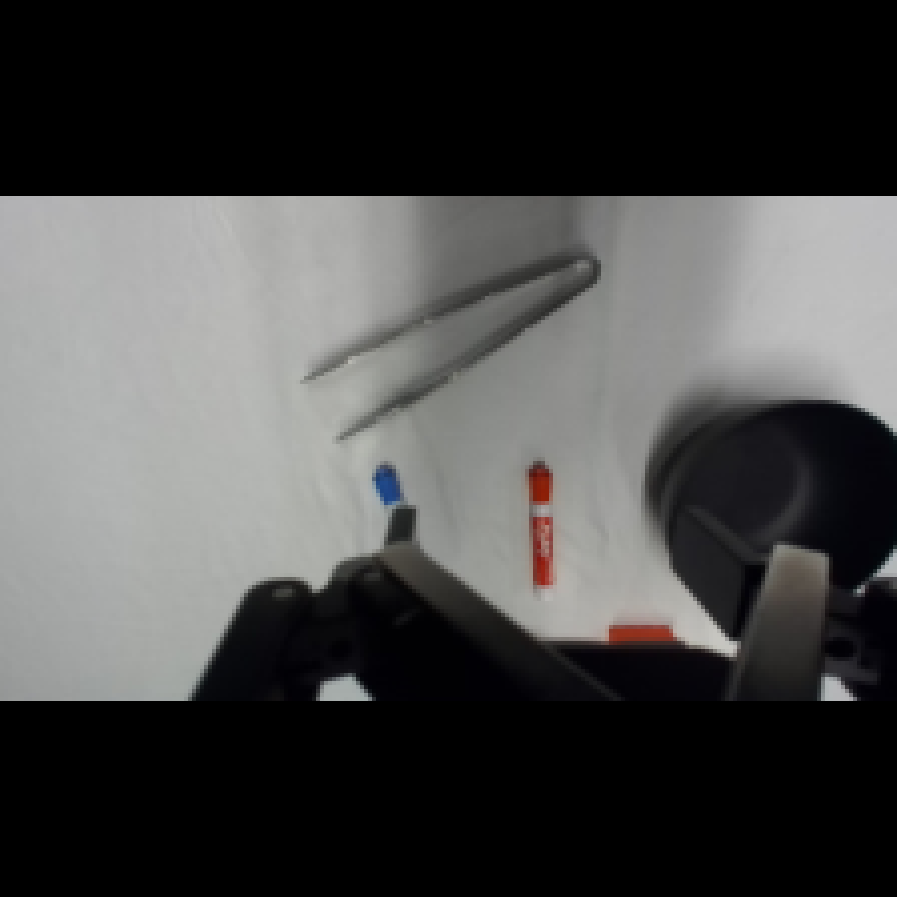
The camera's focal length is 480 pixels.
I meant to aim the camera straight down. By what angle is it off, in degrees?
17 deg
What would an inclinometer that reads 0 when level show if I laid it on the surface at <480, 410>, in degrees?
0 deg
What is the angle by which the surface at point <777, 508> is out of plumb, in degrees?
87 deg
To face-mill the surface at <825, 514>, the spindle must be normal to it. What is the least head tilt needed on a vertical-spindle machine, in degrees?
43 deg
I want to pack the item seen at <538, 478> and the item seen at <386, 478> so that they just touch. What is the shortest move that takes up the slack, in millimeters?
109 mm
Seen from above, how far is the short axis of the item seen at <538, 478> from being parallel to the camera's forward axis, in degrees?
85 deg
